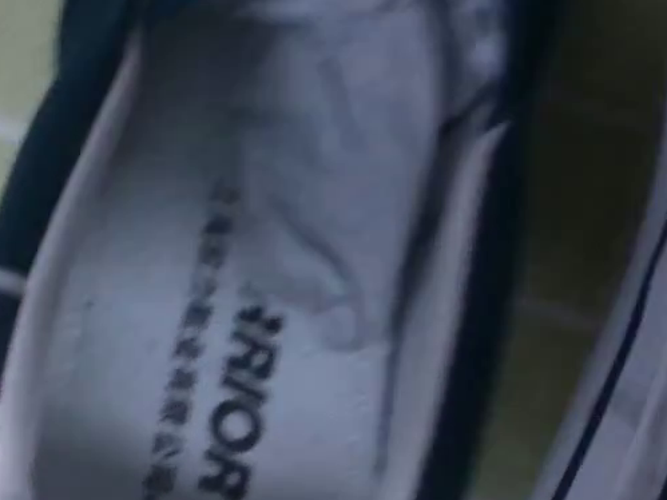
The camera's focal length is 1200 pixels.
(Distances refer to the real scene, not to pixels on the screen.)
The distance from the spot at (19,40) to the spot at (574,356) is 120 mm.
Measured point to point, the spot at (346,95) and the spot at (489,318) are 48 mm apart.
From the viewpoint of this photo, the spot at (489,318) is 166 mm away.
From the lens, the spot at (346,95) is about 195 mm away.
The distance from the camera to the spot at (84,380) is 192 mm.
